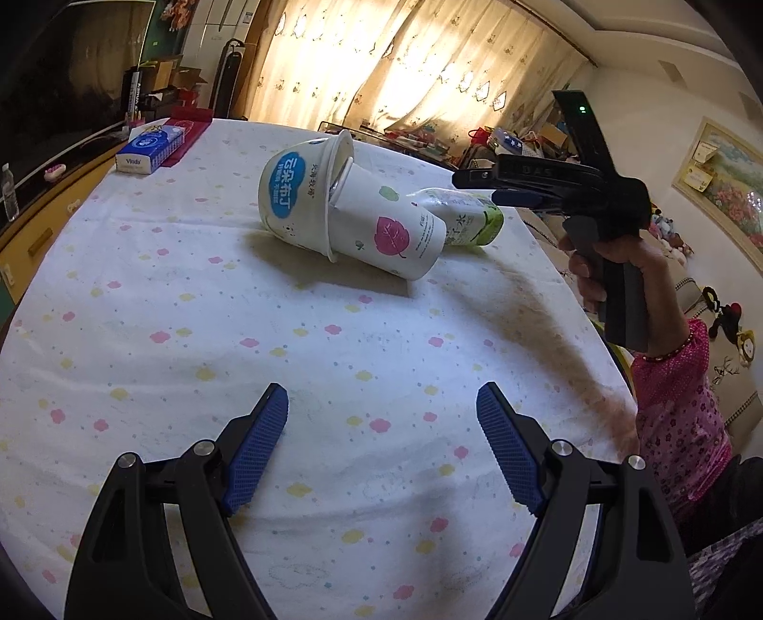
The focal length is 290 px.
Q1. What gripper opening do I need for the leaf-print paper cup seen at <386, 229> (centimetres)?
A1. roughly 4.9 centimetres

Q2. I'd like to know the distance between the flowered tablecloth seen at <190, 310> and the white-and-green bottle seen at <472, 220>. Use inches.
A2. roughly 10.4 inches

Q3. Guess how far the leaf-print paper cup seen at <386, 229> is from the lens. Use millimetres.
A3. roughly 178 millimetres

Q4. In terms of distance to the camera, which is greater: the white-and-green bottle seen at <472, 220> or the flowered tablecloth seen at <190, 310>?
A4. the white-and-green bottle

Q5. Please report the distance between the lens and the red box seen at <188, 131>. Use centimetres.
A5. roughly 25.8 centimetres

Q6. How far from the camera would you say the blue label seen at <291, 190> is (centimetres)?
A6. roughly 16.0 centimetres

